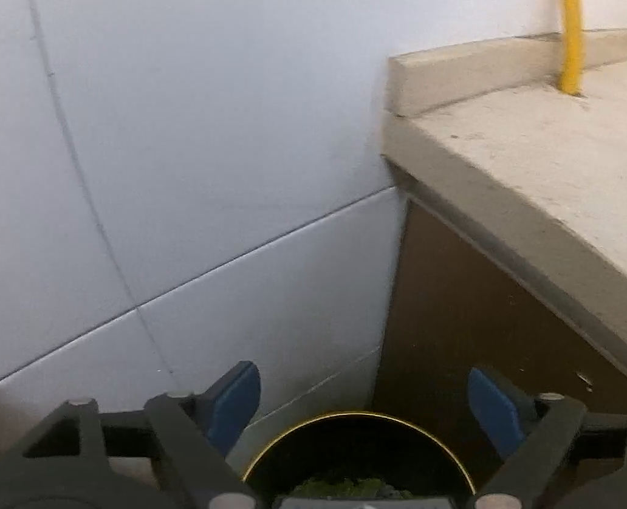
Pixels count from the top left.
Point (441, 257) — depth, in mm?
361 mm, roughly.
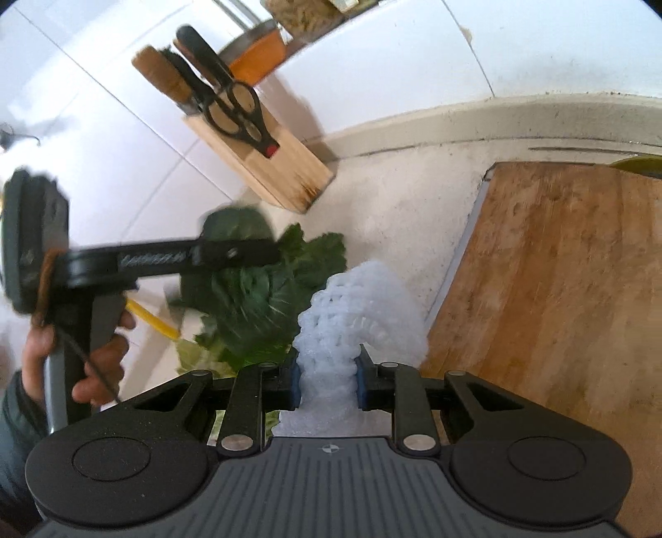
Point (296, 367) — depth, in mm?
109 mm, roughly.
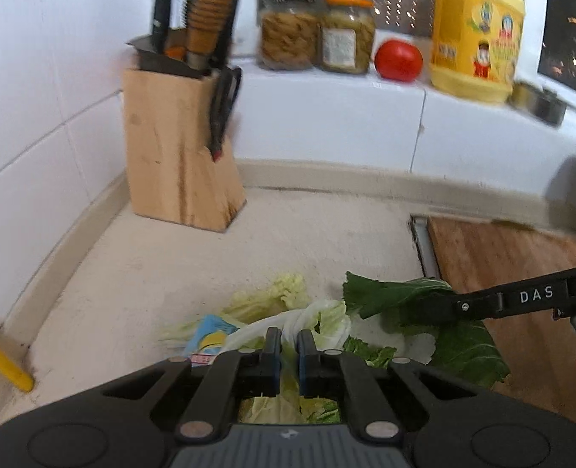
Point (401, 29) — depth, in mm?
423 mm, roughly.
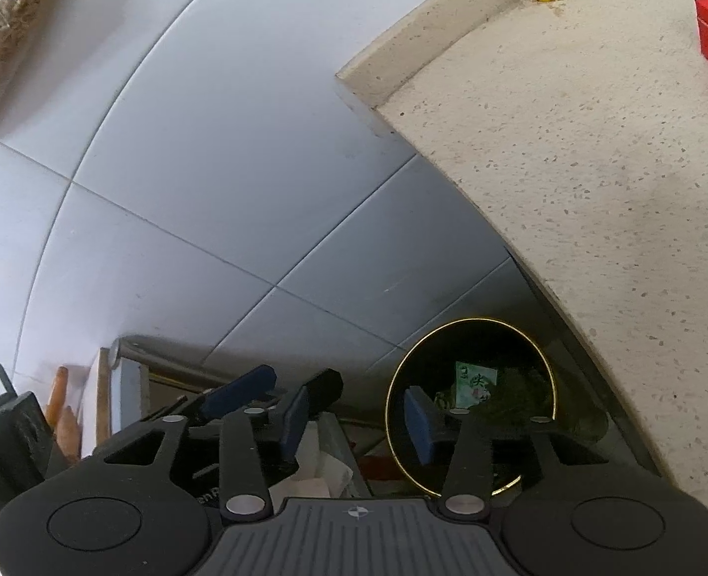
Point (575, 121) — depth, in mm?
159 mm, roughly.
